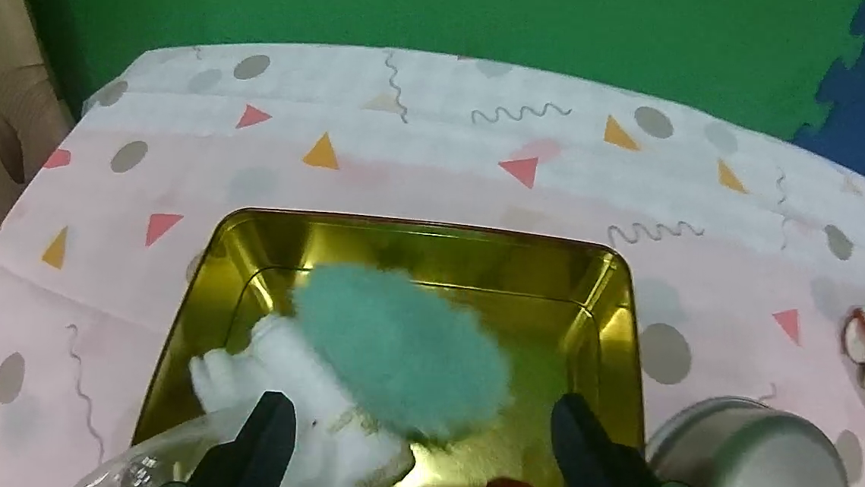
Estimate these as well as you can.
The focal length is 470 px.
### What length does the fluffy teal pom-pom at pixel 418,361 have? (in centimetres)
8.1 centimetres

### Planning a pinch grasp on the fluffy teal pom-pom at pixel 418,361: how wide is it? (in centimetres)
5.2 centimetres

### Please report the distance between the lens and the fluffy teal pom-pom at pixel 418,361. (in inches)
6.5 inches

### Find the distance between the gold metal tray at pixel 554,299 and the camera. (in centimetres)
21.6 centimetres

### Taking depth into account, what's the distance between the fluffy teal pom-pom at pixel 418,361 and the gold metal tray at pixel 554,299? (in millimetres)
84 millimetres

